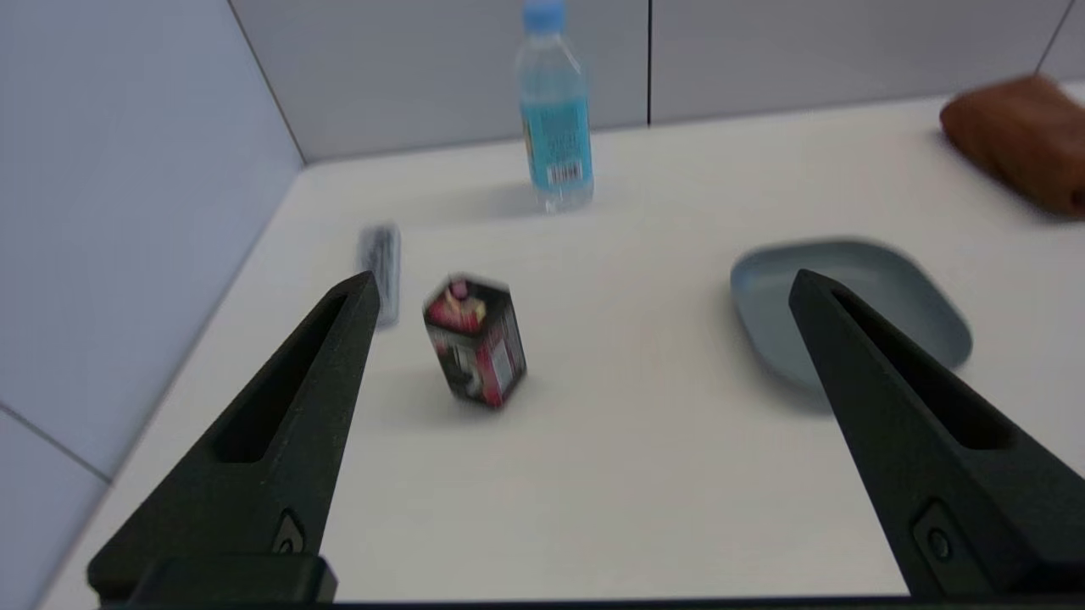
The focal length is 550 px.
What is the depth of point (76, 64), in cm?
36.2
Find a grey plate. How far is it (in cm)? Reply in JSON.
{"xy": [865, 265], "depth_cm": 41.1}
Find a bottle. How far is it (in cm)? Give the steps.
Pixel: (552, 79)
Opposite edges: (520, 108), (587, 100)
Size in pixels = sqrt((587 - 520)**2 + (108 - 100)**2) = 67 px
True size ~ 5.5 cm
Depth = focal length * true size / size in pixels = 550 * 5.5 / 67 = 45.1 cm
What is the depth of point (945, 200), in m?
0.471
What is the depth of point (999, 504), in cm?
6.6
